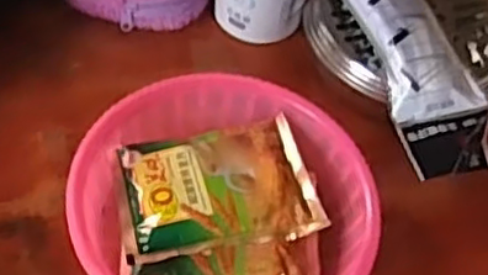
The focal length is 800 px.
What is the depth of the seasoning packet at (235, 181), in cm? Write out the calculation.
Edge pixels: (124, 226), (316, 187)
Real span ≈ 11.3 cm
Span in pixels = √((316 - 124)² + (226 - 187)²) = 196 px
Depth = focal length × real span / span in pixels = 800 × 11.3 / 196 = 46.1 cm
